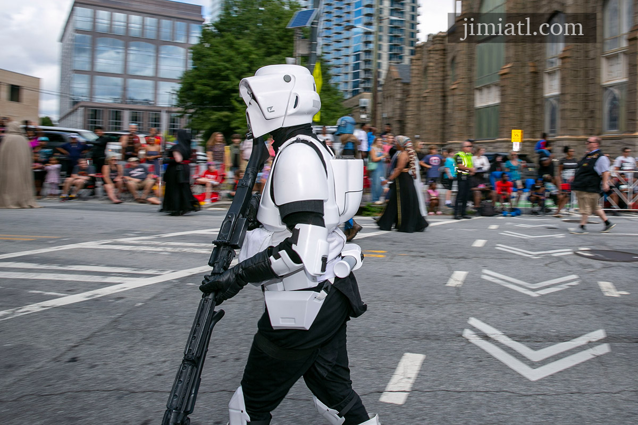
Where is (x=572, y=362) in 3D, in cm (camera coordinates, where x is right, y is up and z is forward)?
(186, -110, 421)

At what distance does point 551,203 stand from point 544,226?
3.99m

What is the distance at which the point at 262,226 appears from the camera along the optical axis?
2.51m

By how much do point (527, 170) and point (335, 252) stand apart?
50.1 ft

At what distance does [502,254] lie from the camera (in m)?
8.82

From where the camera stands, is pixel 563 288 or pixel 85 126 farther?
pixel 85 126

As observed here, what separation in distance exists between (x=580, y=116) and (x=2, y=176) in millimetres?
23427

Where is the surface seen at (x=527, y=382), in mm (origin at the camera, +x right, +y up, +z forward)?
(1389, -1133, 3838)

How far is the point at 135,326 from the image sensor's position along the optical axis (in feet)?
16.2

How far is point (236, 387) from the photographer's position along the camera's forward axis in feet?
12.2

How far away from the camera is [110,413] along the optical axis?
3.32 metres

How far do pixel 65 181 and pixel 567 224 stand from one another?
13.4 metres

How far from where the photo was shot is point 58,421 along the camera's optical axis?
10.5 feet

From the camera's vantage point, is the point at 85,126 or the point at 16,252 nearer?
the point at 16,252

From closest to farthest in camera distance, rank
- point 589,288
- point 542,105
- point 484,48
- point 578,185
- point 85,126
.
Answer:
point 589,288 → point 578,185 → point 542,105 → point 484,48 → point 85,126

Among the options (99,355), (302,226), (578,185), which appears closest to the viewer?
(302,226)

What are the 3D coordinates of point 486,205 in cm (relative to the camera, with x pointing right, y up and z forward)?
(448, 19, 1535)

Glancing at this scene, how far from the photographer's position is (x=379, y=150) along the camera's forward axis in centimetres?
1477

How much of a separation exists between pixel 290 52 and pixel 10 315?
3615 centimetres

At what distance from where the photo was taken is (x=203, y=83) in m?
37.1

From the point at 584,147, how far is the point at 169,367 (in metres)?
25.8

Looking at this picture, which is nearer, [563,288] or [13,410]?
[13,410]

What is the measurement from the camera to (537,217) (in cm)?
1521
